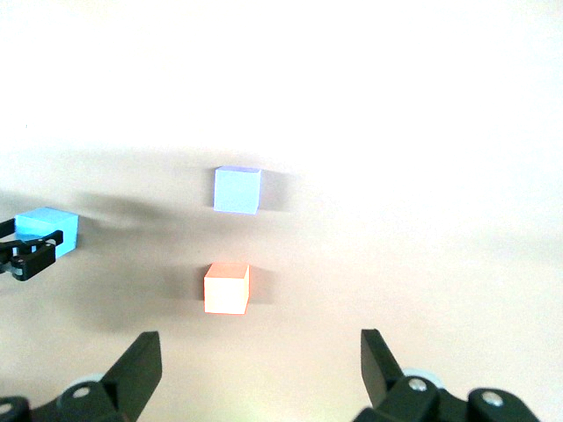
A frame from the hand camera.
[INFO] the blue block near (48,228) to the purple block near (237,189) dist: 29.2 cm
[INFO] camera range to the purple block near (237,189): 48.6 cm
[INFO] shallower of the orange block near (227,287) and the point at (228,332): the orange block near (227,287)
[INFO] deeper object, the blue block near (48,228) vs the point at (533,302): the point at (533,302)
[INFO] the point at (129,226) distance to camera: 56.7 cm
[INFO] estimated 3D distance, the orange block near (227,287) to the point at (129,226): 19.9 cm
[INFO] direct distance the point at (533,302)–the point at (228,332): 53.4 cm
